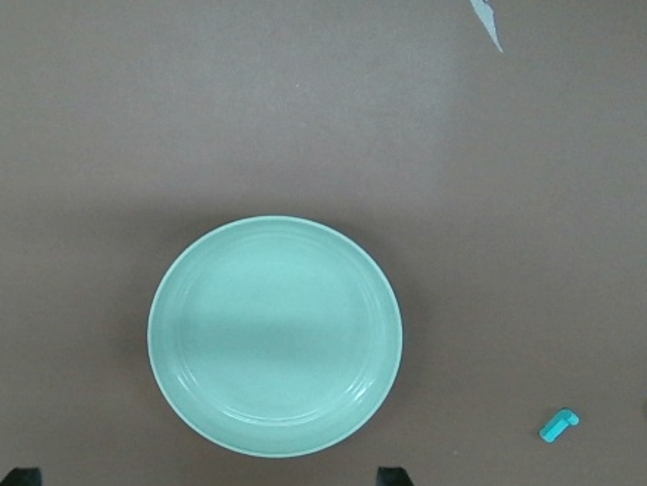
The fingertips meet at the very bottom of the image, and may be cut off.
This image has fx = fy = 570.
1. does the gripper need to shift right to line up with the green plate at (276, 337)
yep
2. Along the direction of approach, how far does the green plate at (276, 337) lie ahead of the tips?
29.6 cm
